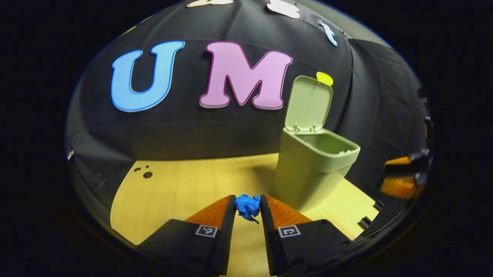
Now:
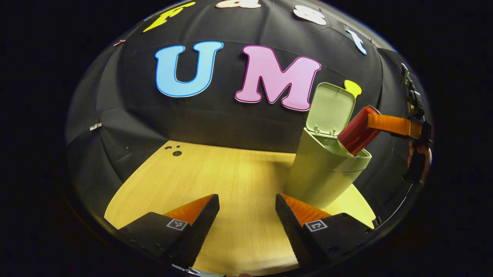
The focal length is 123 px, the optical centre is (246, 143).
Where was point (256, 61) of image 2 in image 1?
[221, 59]
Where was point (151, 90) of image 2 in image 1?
[109, 106]
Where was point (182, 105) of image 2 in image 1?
[143, 119]
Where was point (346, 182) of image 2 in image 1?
[336, 178]
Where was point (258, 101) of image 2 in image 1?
[226, 104]
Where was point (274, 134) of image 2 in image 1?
[248, 137]
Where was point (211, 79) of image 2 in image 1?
[170, 84]
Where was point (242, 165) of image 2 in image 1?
[221, 177]
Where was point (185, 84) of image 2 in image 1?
[141, 94]
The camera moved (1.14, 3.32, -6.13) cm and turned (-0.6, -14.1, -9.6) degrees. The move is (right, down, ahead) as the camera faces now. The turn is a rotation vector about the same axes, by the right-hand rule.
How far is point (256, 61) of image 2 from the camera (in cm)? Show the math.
Same point in image 1: (221, 59)
Lens distortion: too large to triangulate
Depth ≈ 40.7 cm
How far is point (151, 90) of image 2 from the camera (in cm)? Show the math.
Same point in image 1: (109, 106)
Lens distortion: too large to triangulate
Depth ≈ 43.6 cm
